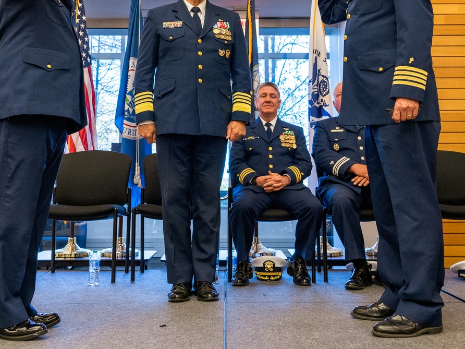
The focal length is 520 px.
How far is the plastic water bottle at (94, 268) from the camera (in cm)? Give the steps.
Edges: (94, 251), (94, 285)
True size ≈ 21.8 cm
Size in pixels = 285 − 251 = 34 px
Distance = focal length × true size ÷ size in pixels = 520 × 21.8 ÷ 34 = 333.4 cm
